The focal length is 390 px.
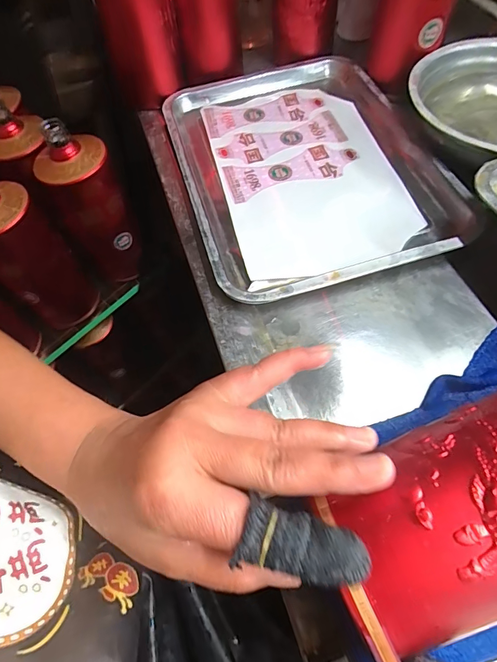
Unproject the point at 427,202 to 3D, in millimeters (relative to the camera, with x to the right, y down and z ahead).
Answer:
(184, -132, 398)

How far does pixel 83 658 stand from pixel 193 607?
0.352 ft

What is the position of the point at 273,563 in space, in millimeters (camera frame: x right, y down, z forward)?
(10, 91, 152)

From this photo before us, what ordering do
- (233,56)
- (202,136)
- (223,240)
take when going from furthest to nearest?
1. (233,56)
2. (202,136)
3. (223,240)

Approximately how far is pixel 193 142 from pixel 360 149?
0.655 feet

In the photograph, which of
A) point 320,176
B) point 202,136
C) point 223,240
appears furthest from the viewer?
point 202,136

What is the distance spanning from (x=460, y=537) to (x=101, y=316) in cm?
48.8

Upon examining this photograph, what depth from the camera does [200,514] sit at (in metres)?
0.154

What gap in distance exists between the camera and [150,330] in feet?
2.044

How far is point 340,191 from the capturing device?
1.357ft

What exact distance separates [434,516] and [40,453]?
20.0 cm

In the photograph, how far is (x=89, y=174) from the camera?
16.18 inches

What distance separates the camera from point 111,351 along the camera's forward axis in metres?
0.616

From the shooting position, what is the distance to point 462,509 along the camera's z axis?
0.507 feet

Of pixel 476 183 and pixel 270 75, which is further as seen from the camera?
pixel 270 75

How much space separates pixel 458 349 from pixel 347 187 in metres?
0.205

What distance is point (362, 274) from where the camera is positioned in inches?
13.26

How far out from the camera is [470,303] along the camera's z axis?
0.339 m

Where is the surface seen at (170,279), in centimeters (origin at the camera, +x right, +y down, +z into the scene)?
(-11.7, -7.7, 58.0)

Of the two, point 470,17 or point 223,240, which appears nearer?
point 223,240

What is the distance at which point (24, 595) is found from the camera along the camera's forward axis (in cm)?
19.3

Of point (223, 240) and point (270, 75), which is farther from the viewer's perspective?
point (270, 75)

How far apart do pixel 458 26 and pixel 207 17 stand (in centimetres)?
34.1
